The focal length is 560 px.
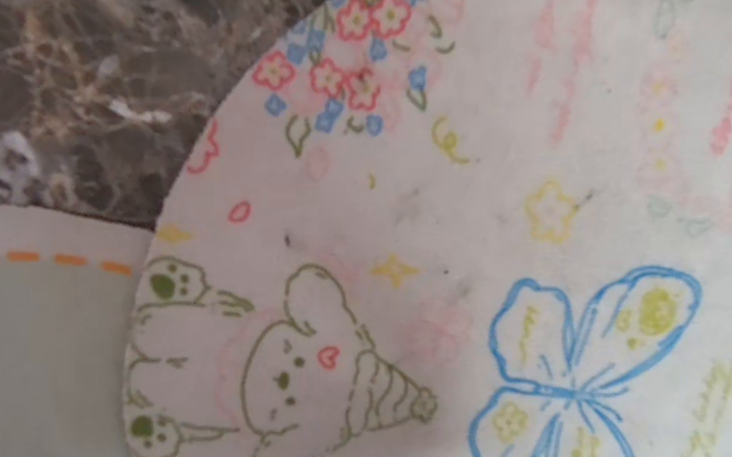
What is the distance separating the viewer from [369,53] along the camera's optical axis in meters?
0.105

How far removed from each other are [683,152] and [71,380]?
0.130 m

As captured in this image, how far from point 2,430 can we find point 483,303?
0.095 metres

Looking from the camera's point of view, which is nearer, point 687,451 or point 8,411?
point 8,411

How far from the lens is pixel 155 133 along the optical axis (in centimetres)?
10.1

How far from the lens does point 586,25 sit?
0.115 metres

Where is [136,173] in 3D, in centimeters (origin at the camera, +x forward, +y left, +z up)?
(10.0, 4.2, 0.9)

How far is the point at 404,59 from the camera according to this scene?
10.7 centimetres

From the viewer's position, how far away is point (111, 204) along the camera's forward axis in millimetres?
100

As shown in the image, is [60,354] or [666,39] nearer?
[60,354]

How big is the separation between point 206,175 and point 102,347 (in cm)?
3.6

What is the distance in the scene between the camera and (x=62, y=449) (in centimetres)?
9.9

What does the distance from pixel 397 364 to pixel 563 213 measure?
45mm

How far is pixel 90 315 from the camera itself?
0.098 m

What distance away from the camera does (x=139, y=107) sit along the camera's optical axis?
3.91 inches

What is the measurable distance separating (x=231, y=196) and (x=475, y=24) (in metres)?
0.055

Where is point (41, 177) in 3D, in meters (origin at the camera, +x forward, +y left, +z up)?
(0.097, 0.058, 0.008)

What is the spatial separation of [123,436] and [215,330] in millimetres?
26

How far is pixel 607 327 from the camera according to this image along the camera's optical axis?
123 mm

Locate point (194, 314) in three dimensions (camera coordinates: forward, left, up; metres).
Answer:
(0.101, 0.032, -0.015)

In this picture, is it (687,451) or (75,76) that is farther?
(687,451)
